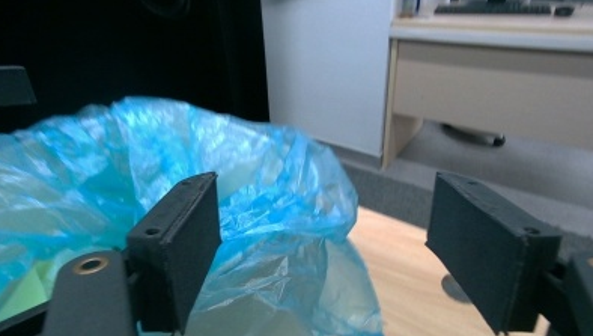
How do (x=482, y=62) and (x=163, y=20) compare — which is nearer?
(x=482, y=62)

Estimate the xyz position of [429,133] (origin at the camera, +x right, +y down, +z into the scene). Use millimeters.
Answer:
(837, -217, 2049)

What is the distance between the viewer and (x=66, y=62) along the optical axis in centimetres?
119.8

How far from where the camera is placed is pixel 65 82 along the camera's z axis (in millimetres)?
1213

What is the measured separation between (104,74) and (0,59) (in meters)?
0.330

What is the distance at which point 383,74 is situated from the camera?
1505 millimetres

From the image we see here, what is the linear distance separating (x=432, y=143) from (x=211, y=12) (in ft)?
4.561

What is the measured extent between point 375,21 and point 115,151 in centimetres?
142.8

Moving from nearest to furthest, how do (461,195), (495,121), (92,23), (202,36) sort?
(461,195) < (92,23) < (495,121) < (202,36)

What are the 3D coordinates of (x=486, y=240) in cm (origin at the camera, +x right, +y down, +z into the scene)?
(4.4, 1.7, 7.5)

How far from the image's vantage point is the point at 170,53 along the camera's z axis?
1.526m

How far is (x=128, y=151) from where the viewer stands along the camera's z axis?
205 millimetres

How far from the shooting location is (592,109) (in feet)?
3.693

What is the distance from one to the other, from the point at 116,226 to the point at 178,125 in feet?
0.237

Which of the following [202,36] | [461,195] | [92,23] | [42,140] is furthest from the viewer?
[202,36]

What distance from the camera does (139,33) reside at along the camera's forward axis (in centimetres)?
138.4

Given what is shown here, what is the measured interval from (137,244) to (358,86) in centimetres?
163.6

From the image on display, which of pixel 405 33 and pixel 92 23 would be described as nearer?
pixel 92 23

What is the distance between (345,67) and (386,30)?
0.866 ft

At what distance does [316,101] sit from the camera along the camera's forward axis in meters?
1.811

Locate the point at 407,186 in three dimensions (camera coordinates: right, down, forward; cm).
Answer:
(55.0, 9.0, 162.1)

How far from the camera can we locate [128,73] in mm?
1401

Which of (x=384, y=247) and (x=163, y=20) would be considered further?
(x=163, y=20)
